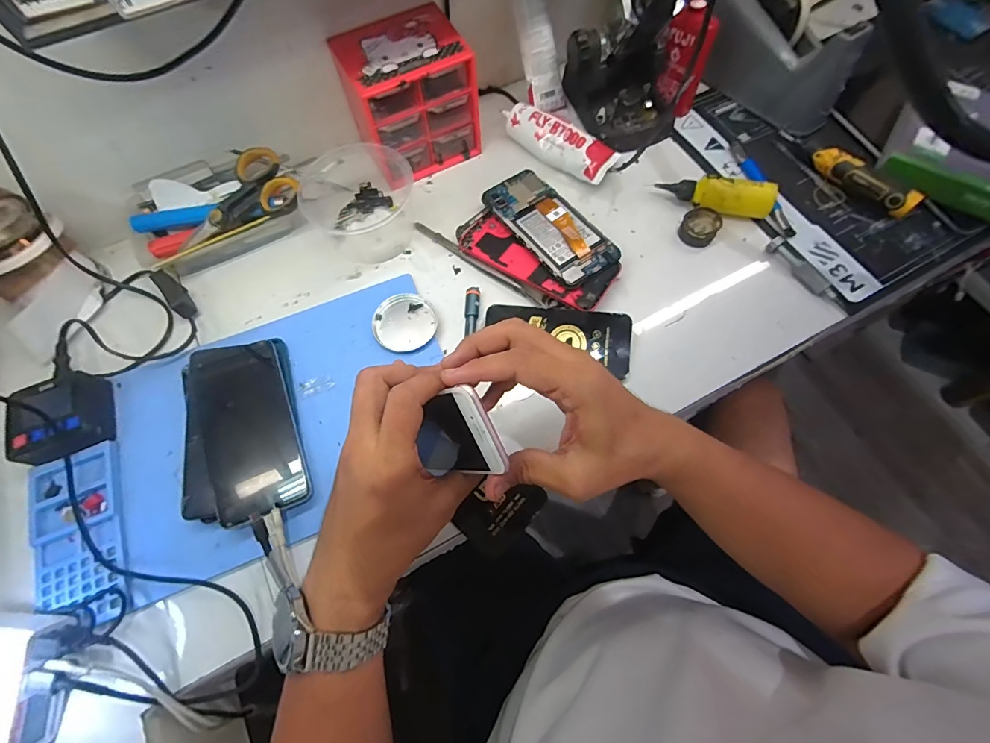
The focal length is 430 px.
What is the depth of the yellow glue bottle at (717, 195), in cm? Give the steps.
Edges: (655, 186), (777, 201)
Physical size ≈ 13.5 cm
Apparent size = √((777 - 655)² + (201 - 186)²) = 123 px
Distance = focal length × physical size / apparent size = 430 × 13.5 / 123 = 47.2 cm
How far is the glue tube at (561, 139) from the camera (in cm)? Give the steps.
Edges: (504, 113), (608, 171)
Physical size ≈ 14.0 cm
Apparent size = √((608 - 504)² + (171 - 113)²) = 119 px
Distance = focal length × physical size / apparent size = 430 × 14.0 / 119 = 50.6 cm
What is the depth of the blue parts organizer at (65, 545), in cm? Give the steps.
Edges: (86, 450), (101, 623)
Physical size ≈ 14.7 cm
Apparent size = √((101 - 86)² + (623 - 450)²) = 174 px
Distance = focal length × physical size / apparent size = 430 × 14.7 / 174 = 36.3 cm
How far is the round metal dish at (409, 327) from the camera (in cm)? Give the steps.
Edges: (371, 323), (438, 323)
Physical size ≈ 6.8 cm
Apparent size = 438 - 371 = 67 px
Distance = focal length × physical size / apparent size = 430 × 6.8 / 67 = 43.6 cm
